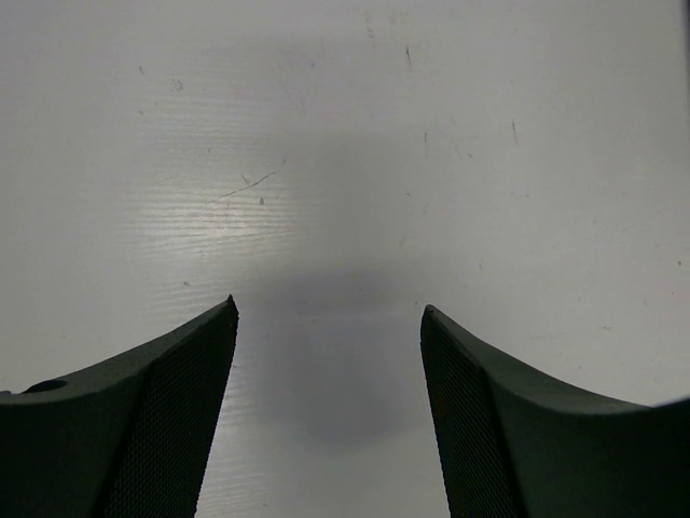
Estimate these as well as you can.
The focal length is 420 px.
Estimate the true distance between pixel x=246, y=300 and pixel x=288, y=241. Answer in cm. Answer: About 4.3 cm apart.
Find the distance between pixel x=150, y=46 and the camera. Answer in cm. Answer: That's 24.0 cm.
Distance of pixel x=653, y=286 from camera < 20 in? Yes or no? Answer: yes
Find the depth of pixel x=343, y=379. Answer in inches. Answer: It's about 10.3 in away.
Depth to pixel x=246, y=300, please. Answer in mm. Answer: 250 mm, roughly.
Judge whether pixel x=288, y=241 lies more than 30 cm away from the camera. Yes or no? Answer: no
